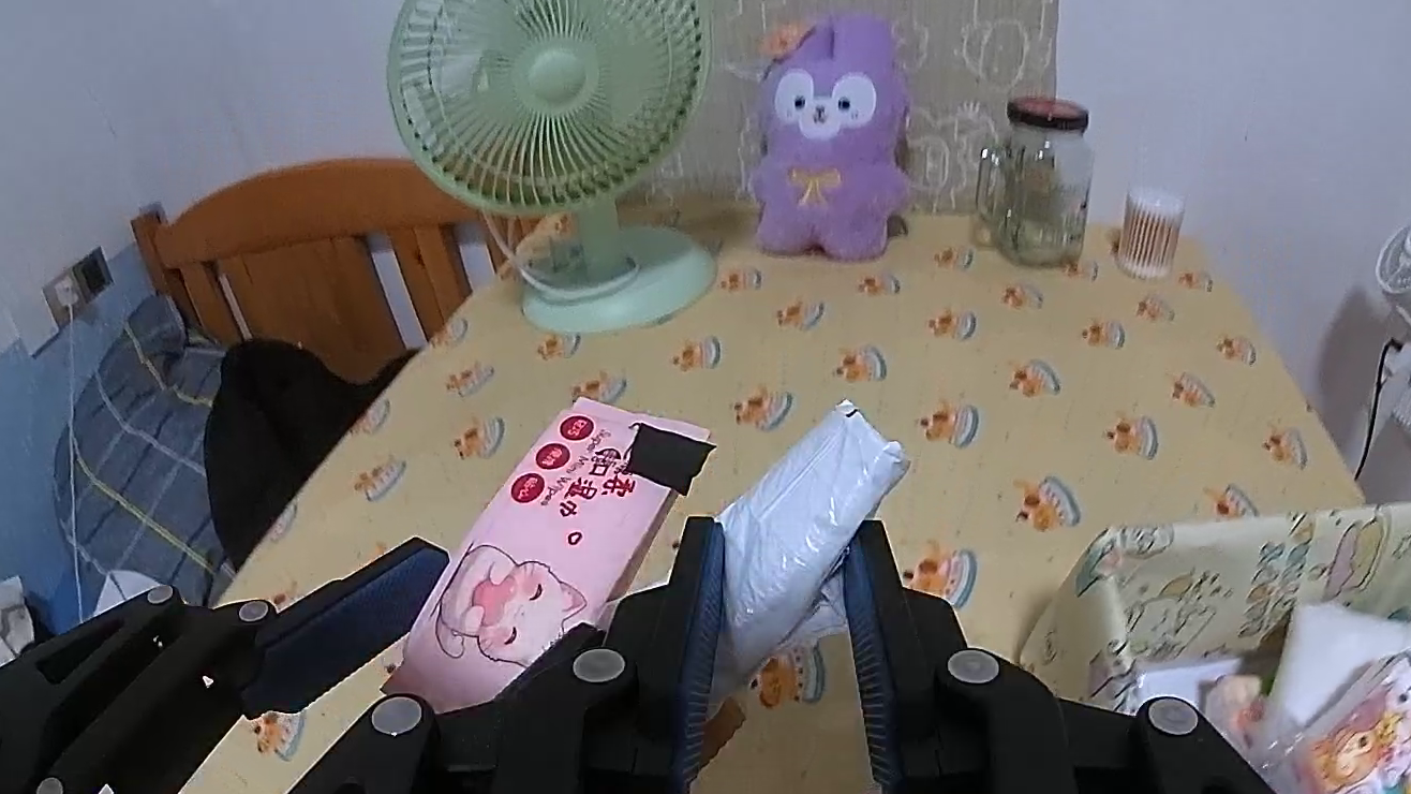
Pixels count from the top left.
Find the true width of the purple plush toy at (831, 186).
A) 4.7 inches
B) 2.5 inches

A) 4.7 inches

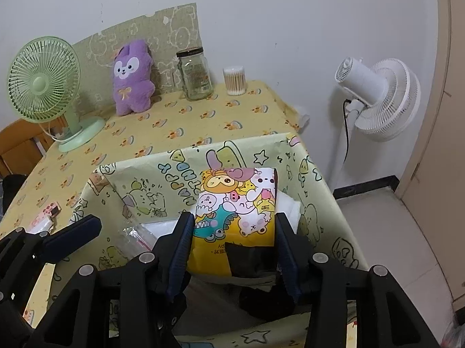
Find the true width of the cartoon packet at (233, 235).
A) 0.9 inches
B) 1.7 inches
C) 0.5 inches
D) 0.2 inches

B) 1.7 inches

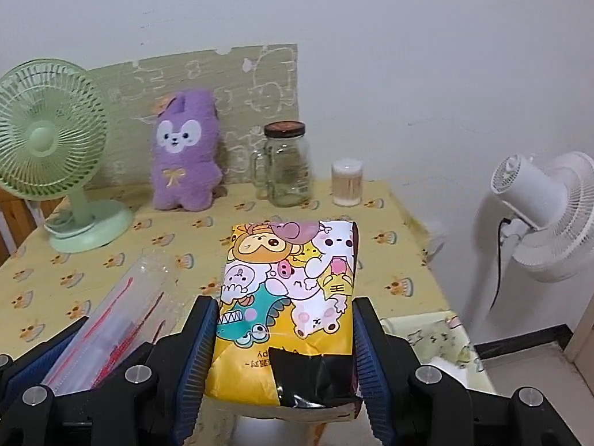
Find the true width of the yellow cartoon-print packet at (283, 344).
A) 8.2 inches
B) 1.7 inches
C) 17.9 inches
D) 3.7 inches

B) 1.7 inches

